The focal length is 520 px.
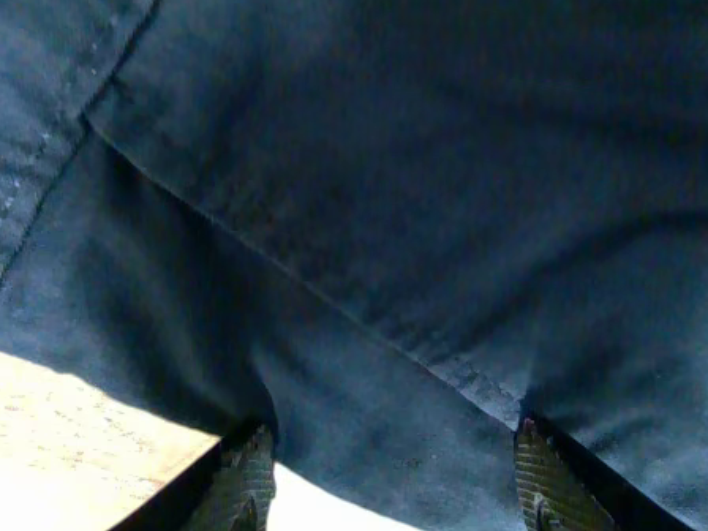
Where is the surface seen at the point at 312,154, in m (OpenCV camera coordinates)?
(-0.006, -0.017, 0.078)

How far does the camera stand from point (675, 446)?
0.303 ft

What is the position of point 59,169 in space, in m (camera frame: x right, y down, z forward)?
(-0.044, -0.015, 0.081)

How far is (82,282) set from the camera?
0.282 feet

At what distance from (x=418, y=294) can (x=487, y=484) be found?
4.4 cm

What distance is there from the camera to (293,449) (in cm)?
10.1

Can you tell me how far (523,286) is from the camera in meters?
0.084

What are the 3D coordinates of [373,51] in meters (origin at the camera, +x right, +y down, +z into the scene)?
(0.003, -0.029, 0.070)

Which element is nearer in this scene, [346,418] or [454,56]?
[454,56]

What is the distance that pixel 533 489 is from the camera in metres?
0.084

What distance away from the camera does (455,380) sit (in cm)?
9.1

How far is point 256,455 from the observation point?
0.287ft

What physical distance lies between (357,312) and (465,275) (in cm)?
1.9

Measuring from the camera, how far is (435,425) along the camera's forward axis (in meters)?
0.095

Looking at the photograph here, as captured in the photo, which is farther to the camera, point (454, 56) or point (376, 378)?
point (376, 378)

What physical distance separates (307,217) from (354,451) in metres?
0.047

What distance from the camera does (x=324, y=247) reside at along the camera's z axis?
8.3 cm

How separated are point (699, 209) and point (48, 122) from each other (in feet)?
0.330

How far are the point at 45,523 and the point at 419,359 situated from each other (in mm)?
90

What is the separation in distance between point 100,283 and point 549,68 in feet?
0.252
